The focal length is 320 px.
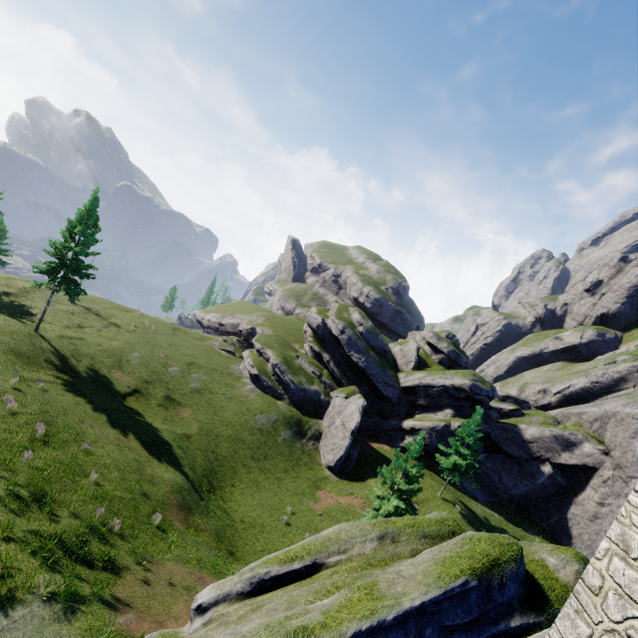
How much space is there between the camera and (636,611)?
3096 mm

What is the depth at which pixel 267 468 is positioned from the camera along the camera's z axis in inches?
1316

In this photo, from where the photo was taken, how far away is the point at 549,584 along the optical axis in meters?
7.06

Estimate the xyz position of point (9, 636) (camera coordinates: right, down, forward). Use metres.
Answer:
(-8.89, 9.12, 9.16)

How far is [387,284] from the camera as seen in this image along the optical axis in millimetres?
73500

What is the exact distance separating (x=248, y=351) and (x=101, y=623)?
3821 centimetres

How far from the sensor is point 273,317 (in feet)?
198

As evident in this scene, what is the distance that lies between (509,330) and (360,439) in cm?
5269

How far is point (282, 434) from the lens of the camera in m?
38.4

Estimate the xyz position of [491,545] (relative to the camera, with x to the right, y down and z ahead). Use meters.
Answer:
(3.80, 4.98, 7.00)

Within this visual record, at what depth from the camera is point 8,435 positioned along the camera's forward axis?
1858 centimetres

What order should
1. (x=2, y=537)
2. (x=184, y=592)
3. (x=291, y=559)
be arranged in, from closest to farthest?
(x=291, y=559)
(x=2, y=537)
(x=184, y=592)

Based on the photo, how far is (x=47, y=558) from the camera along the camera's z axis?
11656 mm

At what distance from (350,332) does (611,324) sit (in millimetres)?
60871

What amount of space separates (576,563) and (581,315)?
82.9 m

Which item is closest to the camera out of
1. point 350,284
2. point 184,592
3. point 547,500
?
point 184,592

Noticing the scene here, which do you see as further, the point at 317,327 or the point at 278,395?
the point at 317,327

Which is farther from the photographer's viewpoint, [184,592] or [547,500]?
[547,500]

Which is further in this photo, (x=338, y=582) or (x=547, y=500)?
(x=547, y=500)

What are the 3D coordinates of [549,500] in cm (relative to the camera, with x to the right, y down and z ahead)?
(2858, 2253, 3950)

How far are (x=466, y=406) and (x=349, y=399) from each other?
14.7 m

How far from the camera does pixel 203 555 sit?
19.1 m

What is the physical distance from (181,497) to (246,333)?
35040 millimetres
